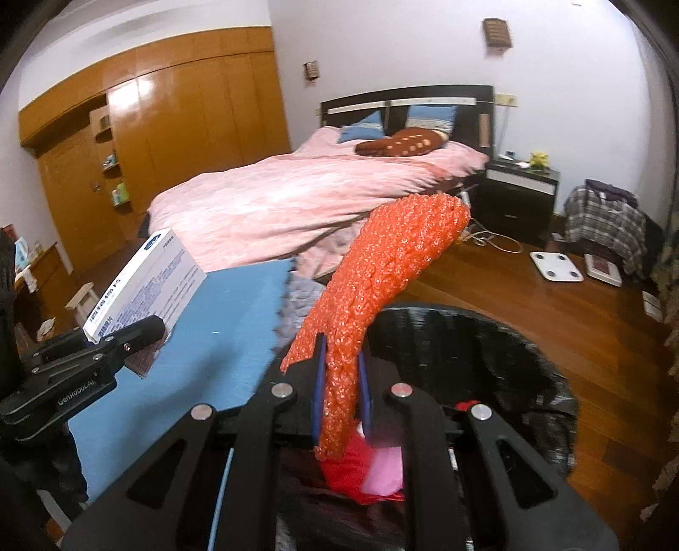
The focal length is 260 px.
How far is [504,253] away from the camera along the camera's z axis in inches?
51.14

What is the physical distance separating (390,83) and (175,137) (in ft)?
7.88

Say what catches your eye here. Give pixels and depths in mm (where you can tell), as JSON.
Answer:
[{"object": "black nightstand", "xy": [517, 194], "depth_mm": 1247}, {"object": "wooden wardrobe", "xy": [169, 127], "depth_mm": 2125}, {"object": "plaid bag", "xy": [603, 221]}, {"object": "pink cover", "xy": [296, 198], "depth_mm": 846}, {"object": "white scale", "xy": [556, 265], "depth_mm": 1098}, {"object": "black-lined trash bin", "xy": [509, 339], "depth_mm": 280}]

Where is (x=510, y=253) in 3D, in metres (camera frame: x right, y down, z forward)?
(0.997, -0.150, 1.295)

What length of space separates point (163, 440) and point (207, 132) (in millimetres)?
3410

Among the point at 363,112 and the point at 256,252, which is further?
the point at 363,112

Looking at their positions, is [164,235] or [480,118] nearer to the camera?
[164,235]

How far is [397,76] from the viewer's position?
171.7 centimetres

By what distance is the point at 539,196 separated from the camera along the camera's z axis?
1138 millimetres

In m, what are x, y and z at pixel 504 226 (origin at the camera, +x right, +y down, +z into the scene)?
(1.057, -0.340, 1.421)

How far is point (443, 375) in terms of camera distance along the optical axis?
0.34 m

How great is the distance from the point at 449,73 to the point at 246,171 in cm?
172.8

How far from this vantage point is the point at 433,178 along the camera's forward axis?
1125 mm

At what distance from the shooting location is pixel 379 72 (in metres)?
1.81

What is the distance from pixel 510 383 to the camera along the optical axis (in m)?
0.26

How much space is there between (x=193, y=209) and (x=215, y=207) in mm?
116

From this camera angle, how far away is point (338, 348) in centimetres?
11.1

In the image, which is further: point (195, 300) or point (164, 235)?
point (195, 300)
